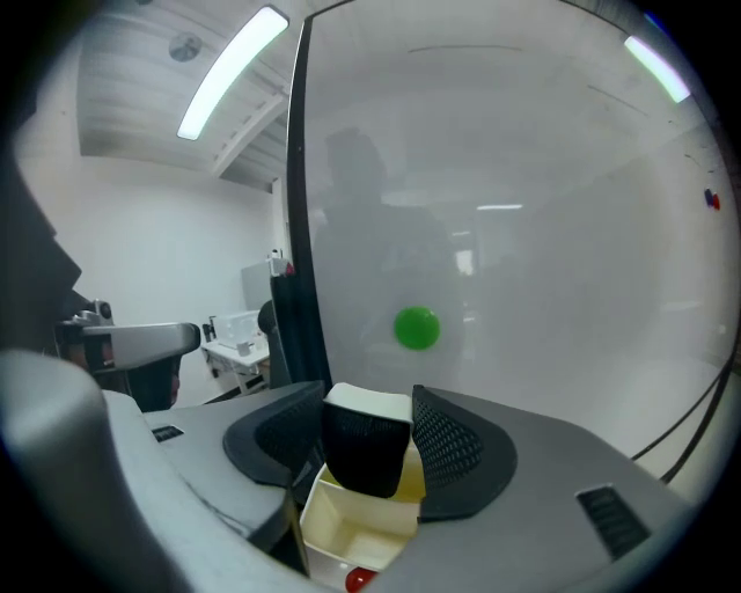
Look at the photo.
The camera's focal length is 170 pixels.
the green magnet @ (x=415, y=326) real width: 0.030 m.
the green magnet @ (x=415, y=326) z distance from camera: 0.114 m.
